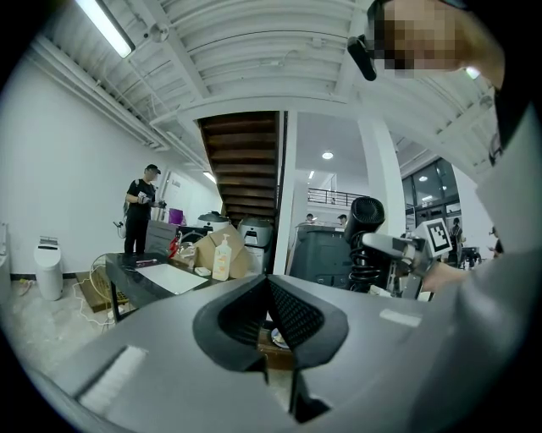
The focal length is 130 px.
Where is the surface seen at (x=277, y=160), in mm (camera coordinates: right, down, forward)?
(130, -900, 1996)

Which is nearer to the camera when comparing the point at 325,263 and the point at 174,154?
the point at 325,263

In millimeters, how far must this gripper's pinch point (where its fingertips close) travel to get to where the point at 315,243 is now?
1090

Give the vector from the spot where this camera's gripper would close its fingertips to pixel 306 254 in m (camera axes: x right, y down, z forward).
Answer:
(0.337, 0.315, 1.011)

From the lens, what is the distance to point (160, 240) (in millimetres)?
1135

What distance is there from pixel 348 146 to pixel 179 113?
3072 mm

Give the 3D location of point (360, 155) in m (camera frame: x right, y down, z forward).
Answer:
(2.097, -1.385, 2.429)

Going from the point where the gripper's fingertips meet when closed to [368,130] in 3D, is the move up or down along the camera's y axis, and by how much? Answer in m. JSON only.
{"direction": "up", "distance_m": 0.974}

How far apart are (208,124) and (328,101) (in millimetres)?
1749

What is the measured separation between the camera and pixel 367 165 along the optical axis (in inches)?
44.14

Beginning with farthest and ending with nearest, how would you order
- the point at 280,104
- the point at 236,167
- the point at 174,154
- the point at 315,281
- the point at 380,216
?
the point at 174,154 > the point at 236,167 > the point at 280,104 > the point at 315,281 > the point at 380,216

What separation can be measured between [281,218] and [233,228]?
571mm

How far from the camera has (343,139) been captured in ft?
6.843

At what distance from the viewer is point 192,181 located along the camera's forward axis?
342.2 cm

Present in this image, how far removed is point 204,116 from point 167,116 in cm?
58.1

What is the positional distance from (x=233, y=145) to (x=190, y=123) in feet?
2.515

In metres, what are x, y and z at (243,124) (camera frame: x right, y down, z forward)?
(-0.382, -1.339, 1.643)

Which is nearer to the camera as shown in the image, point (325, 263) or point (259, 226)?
point (325, 263)

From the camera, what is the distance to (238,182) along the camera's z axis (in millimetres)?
2445

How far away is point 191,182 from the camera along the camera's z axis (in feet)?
11.123

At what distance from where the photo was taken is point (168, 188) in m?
2.583

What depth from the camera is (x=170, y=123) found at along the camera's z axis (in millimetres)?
1641

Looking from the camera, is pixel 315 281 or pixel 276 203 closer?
pixel 315 281

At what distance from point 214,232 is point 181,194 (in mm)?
2969

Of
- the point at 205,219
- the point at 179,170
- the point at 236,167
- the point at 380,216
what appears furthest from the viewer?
the point at 179,170

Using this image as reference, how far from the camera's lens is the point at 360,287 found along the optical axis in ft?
0.600

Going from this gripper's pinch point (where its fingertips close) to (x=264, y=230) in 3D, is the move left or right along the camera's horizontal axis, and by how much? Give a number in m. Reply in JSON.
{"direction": "left", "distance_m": 0.082}
